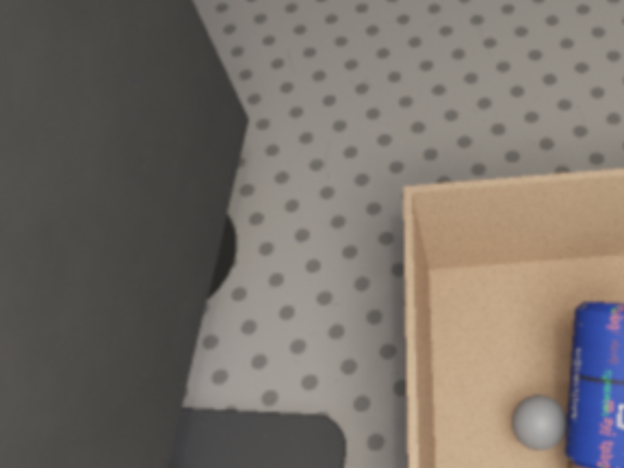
Query: the depth at the spot at pixel (x=263, y=464) in centimeters? A rough figure will do. Tell me briefly.
Result: Roughly 63 centimetres from the viewpoint.
Query: What is the direct line distance between the spot at pixel (x=430, y=215) and the jar at (x=614, y=397) in centimeters? A rough figure will do. Tell me briefly.
Result: Around 19 centimetres.
Query: does the jar at (x=614, y=397) exceed 30 centimetres in distance from the camera
Result: yes
Query: Say the depth of the spot at pixel (x=170, y=271). Report lengths in centimeters. A rough figure will do. Tell me briefly.
Result: Close to 52 centimetres.
Query: Where along the depth axis is the spot at pixel (x=187, y=211), counting from the camera in centimeters? A rough figure will do. Tell me briefly.
Result: Its depth is about 55 centimetres.
Query: Guess how far the spot at pixel (x=157, y=276) is from the lens. Report lengths in centimeters. A rough figure will do. Tell me briefly.
Result: 51 centimetres.
Query: How much depth separates the spot at pixel (x=9, y=122) from the spot at pixel (x=122, y=226) in centimeters? A rough figure will do. Tell me briefly.
Result: It's 9 centimetres deeper.
Query: Give me the range from the camera to the spot at pixel (x=430, y=215). Report lengths in centimeters. A rough figure will do. Tell me briefly.
Result: Close to 61 centimetres.
